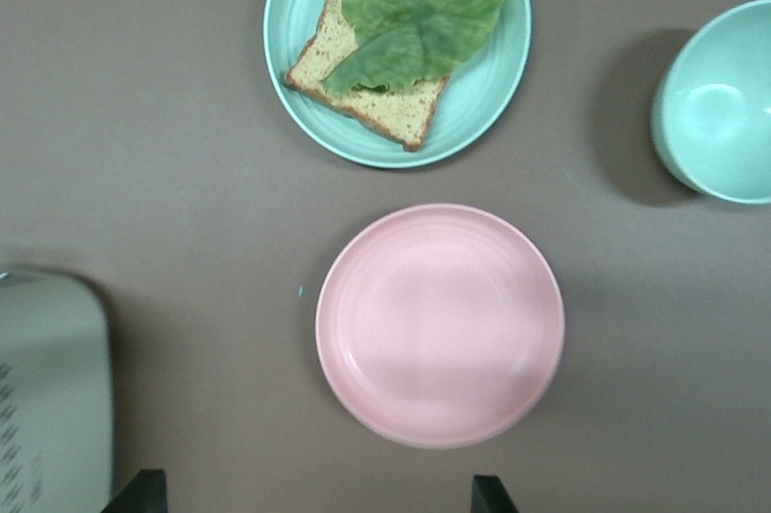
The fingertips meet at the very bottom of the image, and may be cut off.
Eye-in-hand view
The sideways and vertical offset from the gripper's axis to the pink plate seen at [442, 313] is 9 cm right and 3 cm up.
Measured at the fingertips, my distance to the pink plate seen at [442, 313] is 29 cm.
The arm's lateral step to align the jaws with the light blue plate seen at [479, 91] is 11 cm right.
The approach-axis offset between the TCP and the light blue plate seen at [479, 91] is 26 cm.
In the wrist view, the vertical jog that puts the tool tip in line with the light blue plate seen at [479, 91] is 21 cm up.
